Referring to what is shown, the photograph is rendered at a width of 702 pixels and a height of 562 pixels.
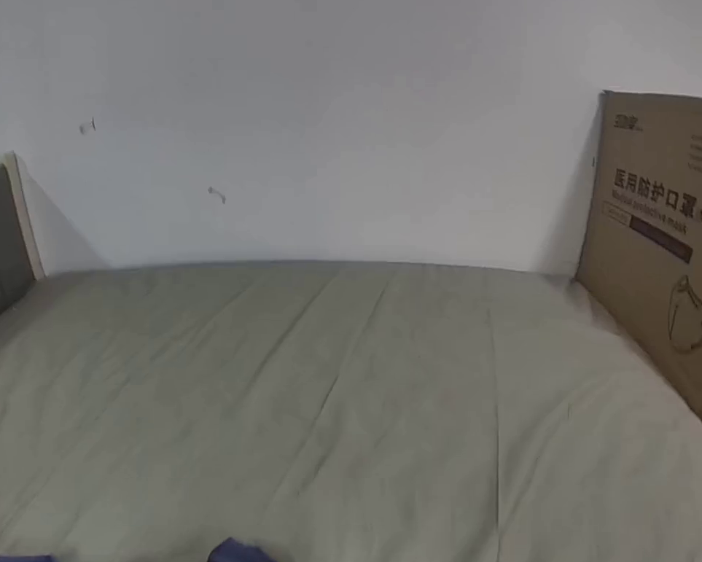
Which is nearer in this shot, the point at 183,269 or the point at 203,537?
the point at 203,537

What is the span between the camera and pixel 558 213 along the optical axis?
978 mm

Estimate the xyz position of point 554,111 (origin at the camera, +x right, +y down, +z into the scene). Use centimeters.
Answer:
(47.6, -42.5, 88.6)

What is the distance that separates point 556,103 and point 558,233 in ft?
1.065

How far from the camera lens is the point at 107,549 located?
272 millimetres

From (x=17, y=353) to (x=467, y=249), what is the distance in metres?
1.009

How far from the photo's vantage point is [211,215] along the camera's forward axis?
98.8 centimetres

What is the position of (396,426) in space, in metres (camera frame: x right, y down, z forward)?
(0.055, 0.165, 0.456)

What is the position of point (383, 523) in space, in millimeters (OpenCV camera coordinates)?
(33, 215, 328)

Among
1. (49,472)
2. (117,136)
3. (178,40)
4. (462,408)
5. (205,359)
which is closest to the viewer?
(49,472)

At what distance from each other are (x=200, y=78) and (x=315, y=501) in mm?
915

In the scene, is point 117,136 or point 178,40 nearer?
point 178,40

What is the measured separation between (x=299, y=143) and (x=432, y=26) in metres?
0.405

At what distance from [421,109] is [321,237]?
383 millimetres

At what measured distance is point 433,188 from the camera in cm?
96.7

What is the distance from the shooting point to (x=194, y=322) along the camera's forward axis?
69.1 cm

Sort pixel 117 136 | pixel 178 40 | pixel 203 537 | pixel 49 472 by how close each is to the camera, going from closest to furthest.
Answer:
pixel 203 537
pixel 49 472
pixel 178 40
pixel 117 136

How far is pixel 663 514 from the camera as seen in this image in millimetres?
328

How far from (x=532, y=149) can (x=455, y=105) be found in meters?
0.208

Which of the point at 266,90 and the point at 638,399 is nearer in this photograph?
the point at 638,399

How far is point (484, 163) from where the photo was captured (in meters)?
0.943

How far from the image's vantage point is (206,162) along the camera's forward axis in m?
0.943

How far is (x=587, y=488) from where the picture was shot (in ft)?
1.211
